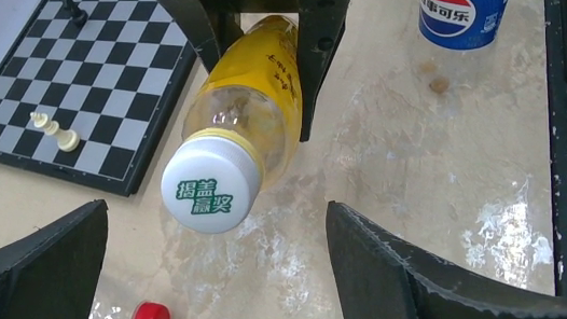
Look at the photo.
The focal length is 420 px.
camera depth of the white cap at pixel column 211, row 178 (cm): 13.0
the white cap at pixel column 211, row 178 width, estimated (cm): 2.9
lens-to-yellow bottle at pixel column 243, row 124 distance (cm): 15.4
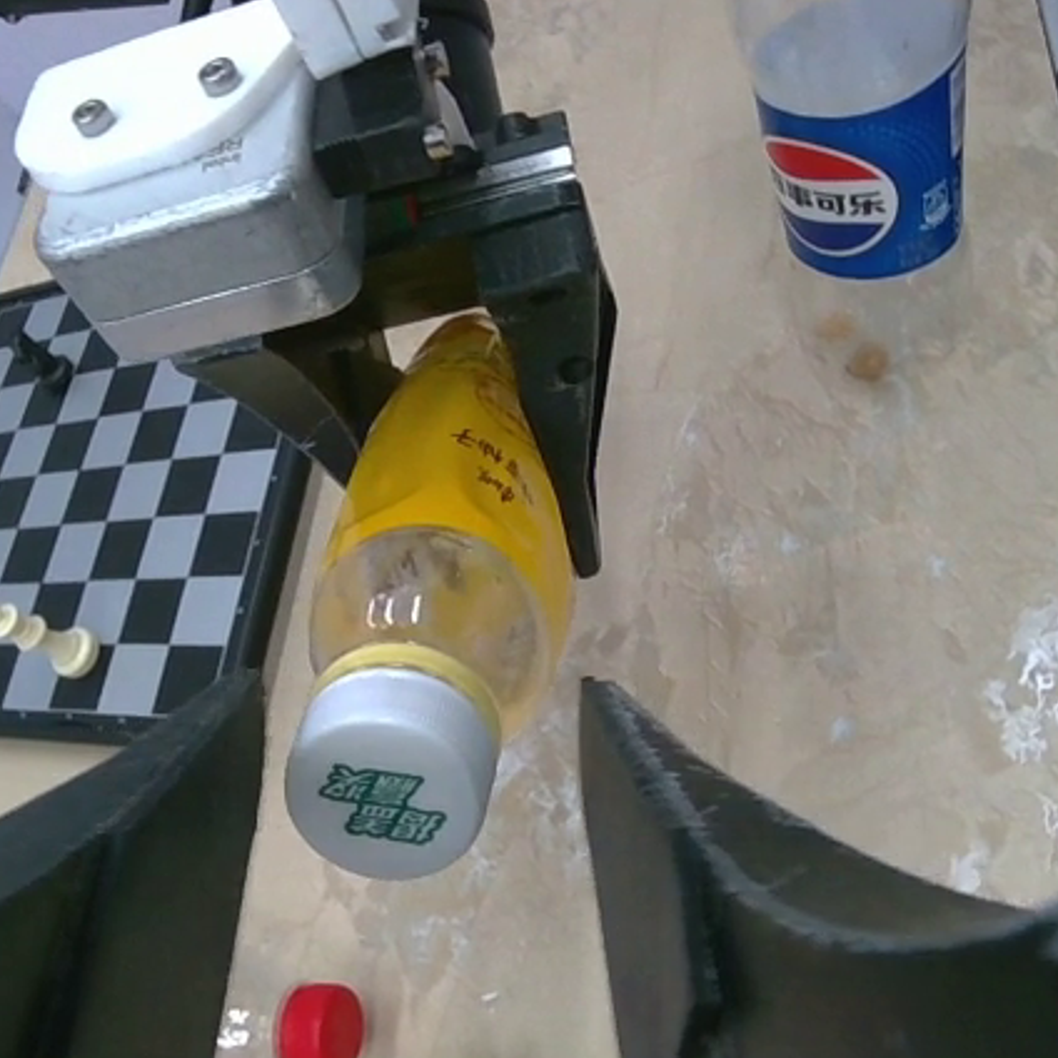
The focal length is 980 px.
camera depth of the white cap at pixel column 393, row 759 (cm): 13.8
lens-to-yellow bottle at pixel column 442, row 605 distance (cm): 16.7
